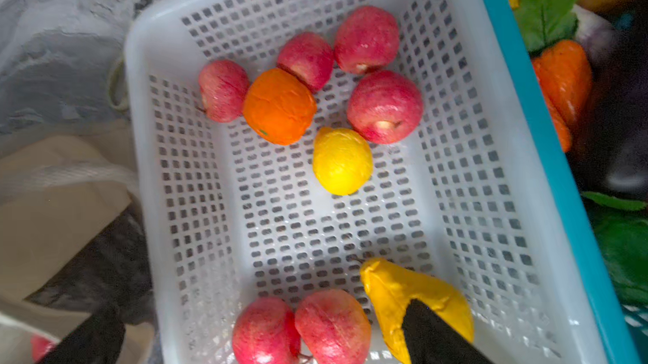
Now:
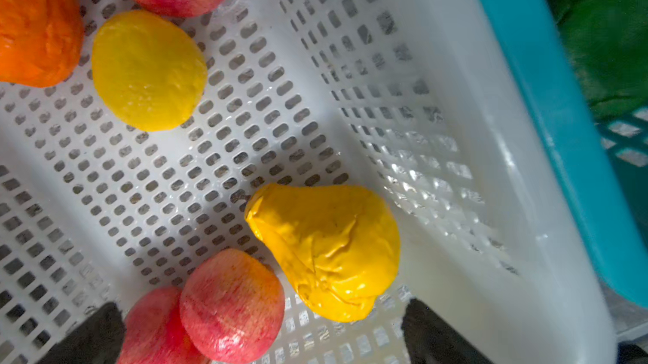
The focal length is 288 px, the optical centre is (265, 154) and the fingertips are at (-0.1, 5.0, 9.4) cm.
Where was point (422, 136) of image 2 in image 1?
[509, 258]
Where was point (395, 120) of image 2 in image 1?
[492, 243]
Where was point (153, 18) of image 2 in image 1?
[362, 137]
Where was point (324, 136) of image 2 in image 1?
[425, 243]
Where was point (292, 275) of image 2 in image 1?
[390, 320]
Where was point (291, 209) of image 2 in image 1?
[401, 275]
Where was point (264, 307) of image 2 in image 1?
[363, 336]
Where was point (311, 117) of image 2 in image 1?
[420, 227]
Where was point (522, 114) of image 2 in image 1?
[570, 258]
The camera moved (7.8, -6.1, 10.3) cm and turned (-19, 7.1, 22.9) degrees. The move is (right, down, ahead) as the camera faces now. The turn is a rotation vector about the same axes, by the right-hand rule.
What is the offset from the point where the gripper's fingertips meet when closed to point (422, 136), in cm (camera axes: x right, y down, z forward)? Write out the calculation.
Same point in image 1: (509, 258)
Lens distortion: small, but non-square pixels can throw off triangulation
Depth ≈ 10.9 cm
Right of the camera = (x − centre x) × depth / focal length = (422 − 265) × 10.9 / 288 = 5.9 cm
Down from the camera = (y − centre y) × depth / focal length = (136 − 154) × 10.9 / 288 = -0.7 cm
From the fingertips = (right, down, depth) − fingertips = (5.9, -0.7, 10.9) − (-0.1, 5.0, 9.4) = (6.0, -5.7, 1.5) cm
Between the fingers? no
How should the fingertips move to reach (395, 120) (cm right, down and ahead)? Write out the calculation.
Same point in image 1: (492, 243)
Lens distortion: small, but non-square pixels can throw off triangulation
Depth ≈ 11.6 cm
Right of the camera = (x − centre x) × depth / focal length = (395 − 265) × 11.6 / 288 = 5.2 cm
Down from the camera = (y − centre y) × depth / focal length = (120 − 154) × 11.6 / 288 = -1.4 cm
From the fingertips = (right, down, depth) − fingertips = (5.2, -1.4, 11.6) − (-0.1, 5.0, 9.4) = (5.3, -6.4, 2.2) cm
Between the fingers? no
